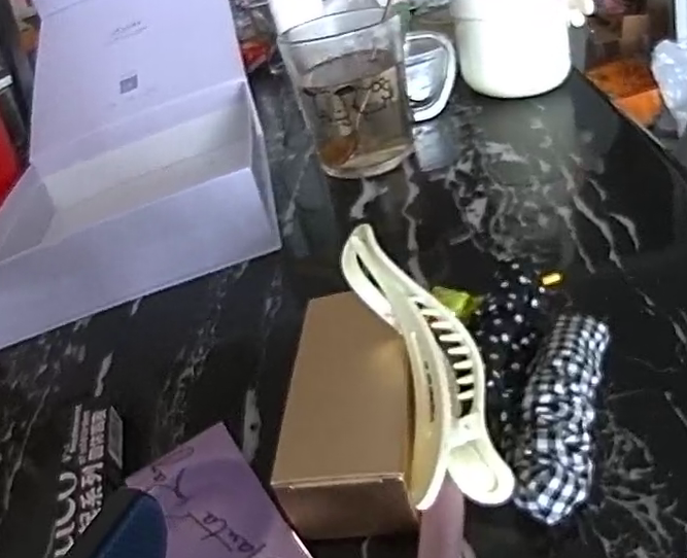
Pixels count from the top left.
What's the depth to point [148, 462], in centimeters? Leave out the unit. 27.5
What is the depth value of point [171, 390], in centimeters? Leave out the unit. 31.3
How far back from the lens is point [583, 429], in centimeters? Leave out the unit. 20.1
